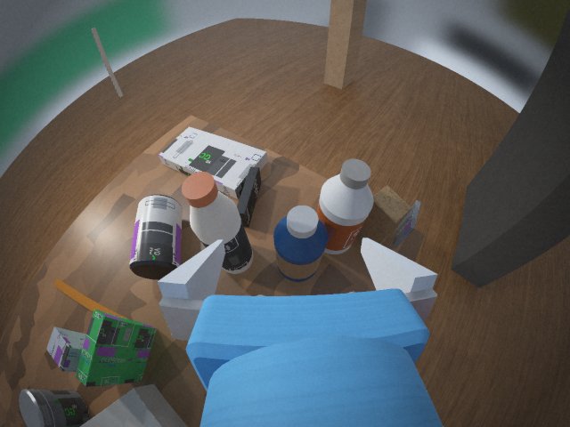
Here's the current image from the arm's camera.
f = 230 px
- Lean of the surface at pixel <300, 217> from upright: 90°
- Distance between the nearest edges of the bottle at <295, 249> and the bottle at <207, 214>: 3.4cm
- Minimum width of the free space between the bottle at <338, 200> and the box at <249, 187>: 9.8cm
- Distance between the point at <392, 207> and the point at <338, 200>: 8.4cm
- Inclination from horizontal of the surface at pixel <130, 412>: 0°
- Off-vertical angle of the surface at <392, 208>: 90°
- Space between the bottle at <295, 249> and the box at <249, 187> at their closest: 6.2cm
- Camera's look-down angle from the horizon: 58°
